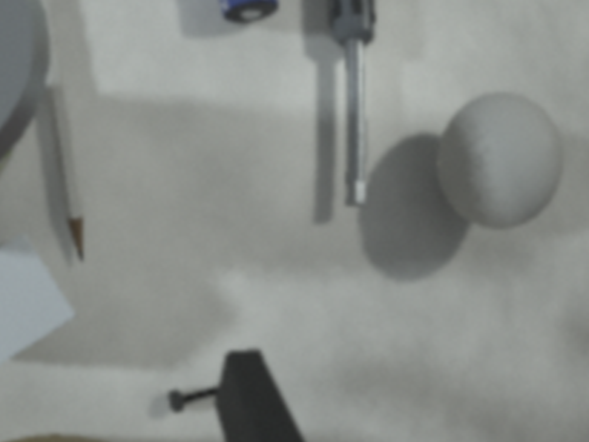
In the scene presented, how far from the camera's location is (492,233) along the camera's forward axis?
0.350m

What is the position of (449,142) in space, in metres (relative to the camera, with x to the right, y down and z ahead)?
(0.077, -0.035, 0.299)

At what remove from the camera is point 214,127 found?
0.858 feet

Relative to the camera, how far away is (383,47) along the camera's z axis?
1.056 feet

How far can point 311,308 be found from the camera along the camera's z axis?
0.278m

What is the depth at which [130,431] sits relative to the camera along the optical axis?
230 millimetres

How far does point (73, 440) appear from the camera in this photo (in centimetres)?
20.8

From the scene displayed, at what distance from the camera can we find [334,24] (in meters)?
0.292

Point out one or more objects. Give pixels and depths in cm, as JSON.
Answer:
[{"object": "screwdriver", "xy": [351, 35], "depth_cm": 28.8}, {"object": "block", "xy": [7, 299], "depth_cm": 17.9}, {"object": "pencil", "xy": [56, 96], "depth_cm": 21.9}, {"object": "bolt", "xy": [188, 397], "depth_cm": 23.7}]

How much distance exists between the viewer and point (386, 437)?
29.6 centimetres
